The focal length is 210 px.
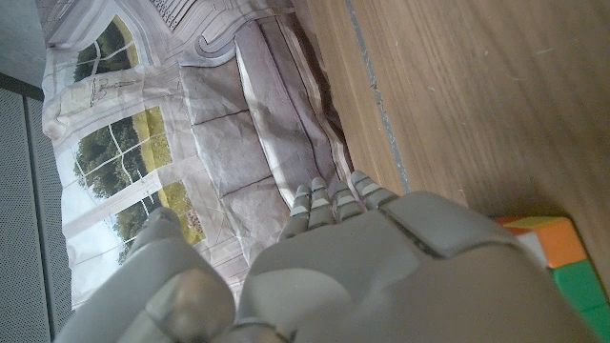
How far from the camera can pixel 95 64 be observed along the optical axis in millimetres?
629

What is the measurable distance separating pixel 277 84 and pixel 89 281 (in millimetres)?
694

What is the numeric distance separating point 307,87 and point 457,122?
1.457ft

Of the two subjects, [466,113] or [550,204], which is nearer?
[550,204]

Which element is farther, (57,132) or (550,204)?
(57,132)

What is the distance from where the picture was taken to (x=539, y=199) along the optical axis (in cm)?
11.8

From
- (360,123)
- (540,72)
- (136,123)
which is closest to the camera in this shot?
(540,72)

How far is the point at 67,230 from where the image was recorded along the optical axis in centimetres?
57.8

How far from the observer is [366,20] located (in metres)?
0.269

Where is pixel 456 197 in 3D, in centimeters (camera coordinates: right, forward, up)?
(13.5, 18.5, -1.7)

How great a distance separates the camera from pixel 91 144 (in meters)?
0.529

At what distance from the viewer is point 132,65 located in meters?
0.624

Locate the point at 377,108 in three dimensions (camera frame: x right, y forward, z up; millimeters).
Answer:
(109, 300, 88)

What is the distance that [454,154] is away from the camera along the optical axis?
0.175 metres

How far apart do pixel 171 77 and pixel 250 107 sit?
9.21 inches

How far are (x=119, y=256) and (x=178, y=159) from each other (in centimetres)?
29.3

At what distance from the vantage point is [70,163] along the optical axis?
548mm

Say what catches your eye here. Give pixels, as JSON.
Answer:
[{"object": "multicoloured cube", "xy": [564, 262]}]
